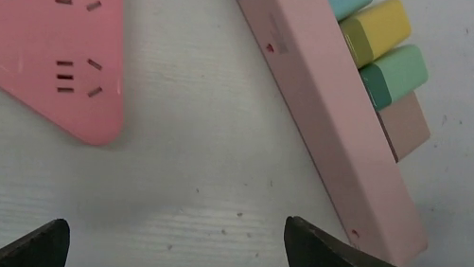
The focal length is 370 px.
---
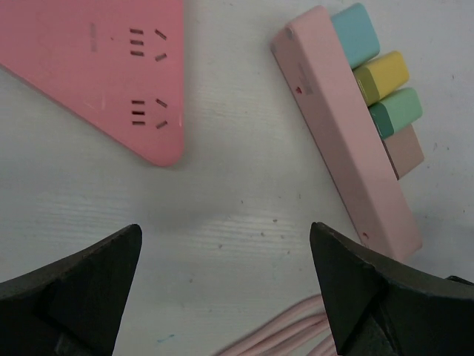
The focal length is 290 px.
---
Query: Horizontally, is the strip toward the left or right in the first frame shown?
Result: right
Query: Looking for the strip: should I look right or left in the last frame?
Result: right
